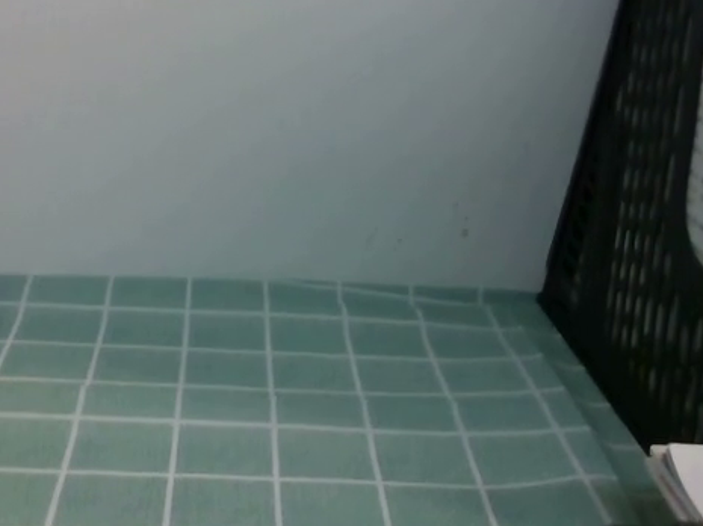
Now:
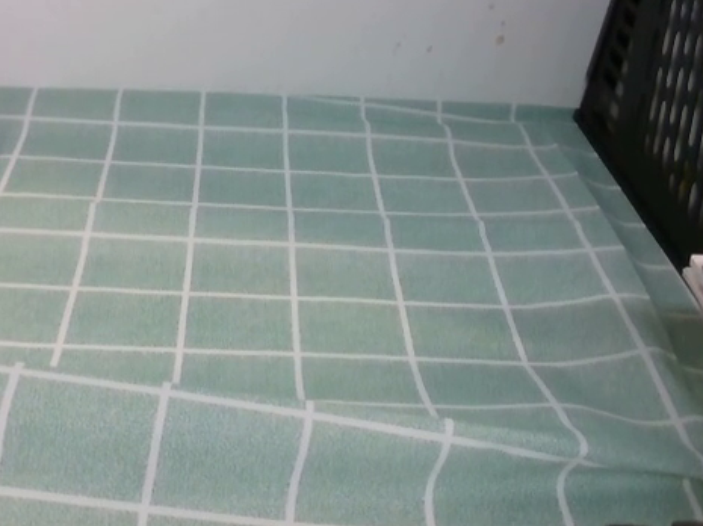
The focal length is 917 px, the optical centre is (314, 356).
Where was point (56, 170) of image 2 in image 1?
[49, 353]
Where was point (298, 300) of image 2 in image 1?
[280, 481]
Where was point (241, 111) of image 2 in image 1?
[225, 295]
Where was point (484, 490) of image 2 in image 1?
out of view
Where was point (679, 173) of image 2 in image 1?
[637, 358]
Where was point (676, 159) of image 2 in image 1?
[634, 345]
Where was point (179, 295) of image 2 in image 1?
[164, 477]
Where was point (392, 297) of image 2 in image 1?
[371, 477]
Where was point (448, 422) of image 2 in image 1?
out of view
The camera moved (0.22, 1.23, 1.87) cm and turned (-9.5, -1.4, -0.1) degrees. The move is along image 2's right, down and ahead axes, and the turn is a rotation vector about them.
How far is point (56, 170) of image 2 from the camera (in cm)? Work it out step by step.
Same point in image 1: (49, 353)
Lens distortion: small
Corrected for the turn = (49, 353) rotated by (9.5, 1.4, 0.1) degrees = (70, 200)
Shift in y = 200 − 170 = 30 px
Pixels from centre = 200 − 356 = -156 px
Depth = (focal length × move down − pixels from centre × move ahead) ÷ shift = (917 × 1.23 − (-156) × 1.87) ÷ 30 = (1127.91 − (-291.72)) ÷ 30 = 1419.63 ÷ 30 = 47.3 cm
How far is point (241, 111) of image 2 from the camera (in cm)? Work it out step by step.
Same point in image 1: (225, 295)
Lens distortion: small
Corrected for the turn = (225, 295) rotated by (9.5, 1.4, 0.1) degrees = (246, 139)
Shift in y = 139 − 111 = 28 px
Pixels from centre = 139 − 356 = -217 px
Depth = (focal length × move down − pixels from centre × move ahead) ÷ shift = (917 × 1.23 − (-217) × 1.87) ÷ 28 = (1127.91 − (-405.79)) ÷ 28 = 1533.7 ÷ 28 = 54.8 cm
